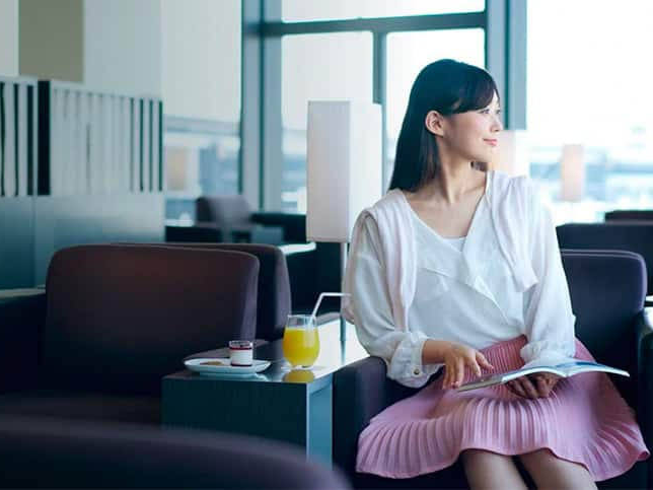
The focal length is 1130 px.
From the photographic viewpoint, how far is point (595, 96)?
27.3ft

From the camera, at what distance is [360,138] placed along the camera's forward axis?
3035 mm

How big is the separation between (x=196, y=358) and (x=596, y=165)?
21.5 ft

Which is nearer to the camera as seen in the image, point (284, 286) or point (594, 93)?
point (284, 286)

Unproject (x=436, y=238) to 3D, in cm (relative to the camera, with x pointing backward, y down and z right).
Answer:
(-250, -1, 24)

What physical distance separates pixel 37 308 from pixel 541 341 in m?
1.34

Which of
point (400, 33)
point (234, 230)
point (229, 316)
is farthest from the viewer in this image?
point (400, 33)

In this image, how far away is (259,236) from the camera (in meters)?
7.08

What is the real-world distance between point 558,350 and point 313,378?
53cm

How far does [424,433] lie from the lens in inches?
89.3

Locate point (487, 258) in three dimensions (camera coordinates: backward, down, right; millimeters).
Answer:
(-2484, 29, 352)

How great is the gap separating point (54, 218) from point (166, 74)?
3.55 meters

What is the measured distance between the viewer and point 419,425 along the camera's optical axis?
90.1 inches

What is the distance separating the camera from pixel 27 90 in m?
4.88

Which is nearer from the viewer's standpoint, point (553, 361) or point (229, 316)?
point (553, 361)

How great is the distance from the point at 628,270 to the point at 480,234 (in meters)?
0.53

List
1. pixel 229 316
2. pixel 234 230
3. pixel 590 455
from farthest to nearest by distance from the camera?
pixel 234 230, pixel 229 316, pixel 590 455

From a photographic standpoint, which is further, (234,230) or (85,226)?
(234,230)

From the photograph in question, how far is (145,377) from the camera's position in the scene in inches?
109

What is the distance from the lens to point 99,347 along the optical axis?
2.81 metres

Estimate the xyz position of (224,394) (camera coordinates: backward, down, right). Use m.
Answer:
(-2.20, 0.29, -0.20)

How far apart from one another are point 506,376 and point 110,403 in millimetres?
982

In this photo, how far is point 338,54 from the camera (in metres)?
9.08
